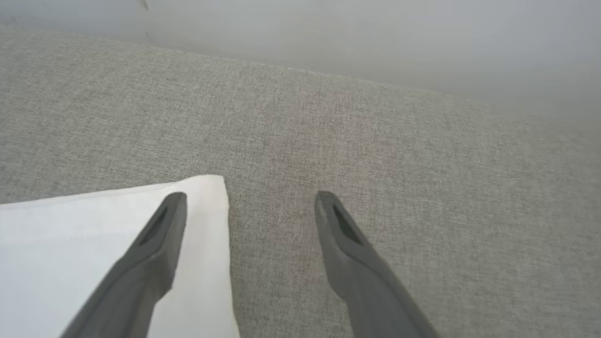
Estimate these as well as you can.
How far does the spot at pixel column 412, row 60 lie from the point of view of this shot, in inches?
~13.2 in

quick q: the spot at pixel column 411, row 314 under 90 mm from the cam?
yep

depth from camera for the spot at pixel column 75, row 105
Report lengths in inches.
~6.2 in

